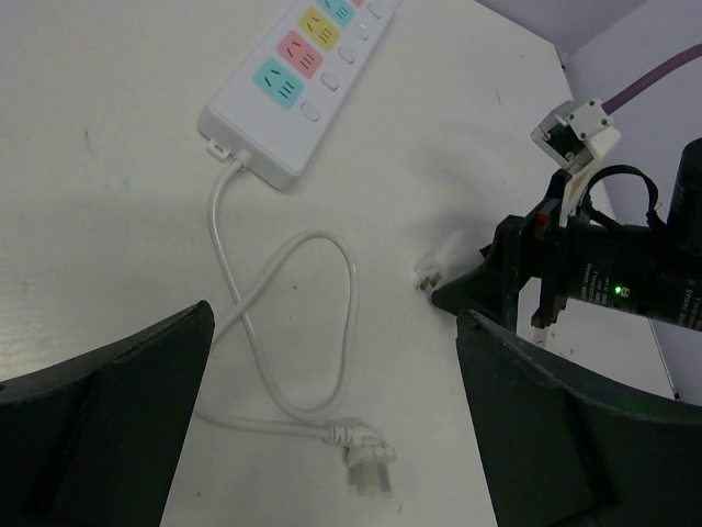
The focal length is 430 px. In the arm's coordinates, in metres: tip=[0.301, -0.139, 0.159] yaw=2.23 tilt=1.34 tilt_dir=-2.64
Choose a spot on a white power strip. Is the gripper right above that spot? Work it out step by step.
White power strip: at (274, 110)
Where the gripper would land: (202, 373)
Gap right in the picture: about 0.013 m
Gap up in the picture: about 0.185 m
Picture right, in the arm's axes = (cos(yaw), sin(yaw)) = (cos(2.23), sin(2.23)) = (-0.612, 0.790)
Picture up, in the arm's axes = (-sin(yaw), cos(yaw)) = (-0.790, -0.612)
Move = gap right * picture right + gap up * picture up = 0.013 * (-0.612, 0.790) + 0.185 * (-0.790, -0.612) = (-0.154, -0.103) m
New position = tip + move = (0.301, -0.139) + (-0.154, -0.103) = (0.147, -0.242) m
Length of the move = sqrt((-0.154)^2 + (-0.103)^2) = 0.185 m
Lined up (within 0.02 m)? 0.185 >= 0.02, so no
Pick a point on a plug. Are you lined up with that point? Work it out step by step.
Plug: at (454, 257)
Where the gripper would land: (202, 373)
Gap right in the picture: about 0.196 m
Gap up in the picture: about 0.119 m
Picture right, in the arm's axes = (cos(yaw), sin(yaw)) = (cos(2.23), sin(2.23)) = (-0.612, 0.790)
Picture up, in the arm's axes = (-sin(yaw), cos(yaw)) = (-0.790, -0.612)
Move = gap right * picture right + gap up * picture up = 0.196 * (-0.612, 0.790) + 0.119 * (-0.790, -0.612) = (-0.214, 0.082) m
New position = tip + move = (0.301, -0.139) + (-0.214, 0.082) = (0.087, -0.057) m
Length of the move = sqrt((-0.214)^2 + 0.082^2) = 0.229 m
Lined up (within 0.02 m)? 0.229 >= 0.02, so no
